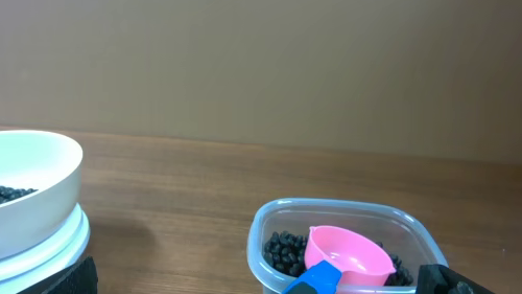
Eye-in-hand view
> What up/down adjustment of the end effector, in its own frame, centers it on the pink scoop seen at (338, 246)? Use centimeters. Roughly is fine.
down by 14
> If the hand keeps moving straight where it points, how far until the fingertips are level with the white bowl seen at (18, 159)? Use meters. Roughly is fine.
0.26
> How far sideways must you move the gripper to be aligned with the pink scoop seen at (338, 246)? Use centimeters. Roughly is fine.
right by 7
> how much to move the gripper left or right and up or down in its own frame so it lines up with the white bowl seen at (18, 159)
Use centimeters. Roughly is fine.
left by 27, down by 9
